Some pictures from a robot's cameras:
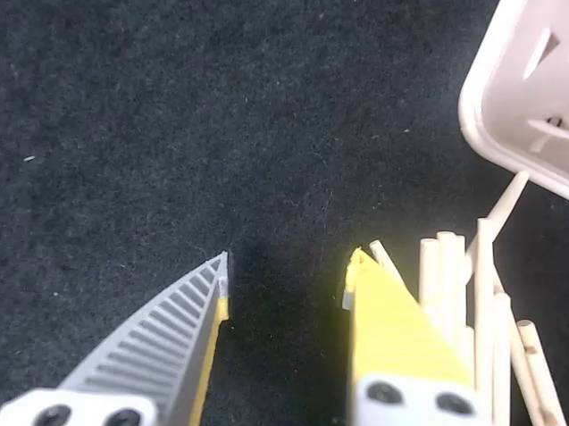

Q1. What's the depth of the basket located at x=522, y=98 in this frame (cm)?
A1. 12.6

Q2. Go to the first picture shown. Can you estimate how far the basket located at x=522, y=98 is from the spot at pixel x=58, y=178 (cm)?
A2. 14.4

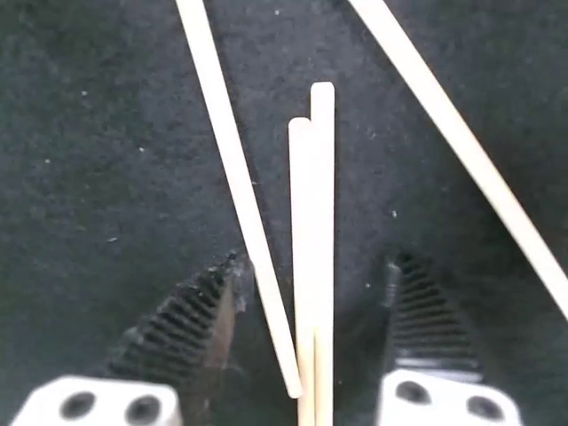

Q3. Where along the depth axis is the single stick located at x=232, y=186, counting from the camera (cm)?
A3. 11.2

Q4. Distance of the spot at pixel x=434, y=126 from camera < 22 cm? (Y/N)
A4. Y.

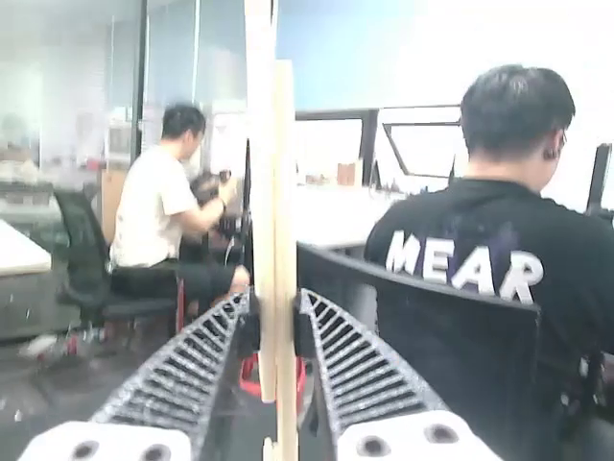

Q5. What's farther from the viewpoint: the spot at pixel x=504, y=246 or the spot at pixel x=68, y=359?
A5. spot at pixel x=68, y=359

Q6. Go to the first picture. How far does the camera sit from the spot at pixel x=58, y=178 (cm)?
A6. 12.5

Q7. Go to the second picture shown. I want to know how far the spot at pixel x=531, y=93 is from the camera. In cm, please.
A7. 10.5

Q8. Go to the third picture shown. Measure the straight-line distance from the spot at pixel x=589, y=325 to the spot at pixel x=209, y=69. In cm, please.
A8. 302.8

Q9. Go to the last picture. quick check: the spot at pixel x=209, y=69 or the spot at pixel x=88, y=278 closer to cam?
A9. spot at pixel x=88, y=278

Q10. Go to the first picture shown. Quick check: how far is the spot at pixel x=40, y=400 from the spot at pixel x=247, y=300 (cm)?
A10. 7.1

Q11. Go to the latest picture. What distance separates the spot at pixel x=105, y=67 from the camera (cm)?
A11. 278.4

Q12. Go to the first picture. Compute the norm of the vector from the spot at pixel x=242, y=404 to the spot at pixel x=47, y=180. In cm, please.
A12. 9.6

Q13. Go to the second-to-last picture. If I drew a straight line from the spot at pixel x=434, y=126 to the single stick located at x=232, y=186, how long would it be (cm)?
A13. 5.7

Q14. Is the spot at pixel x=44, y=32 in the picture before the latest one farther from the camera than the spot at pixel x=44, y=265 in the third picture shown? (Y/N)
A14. N.

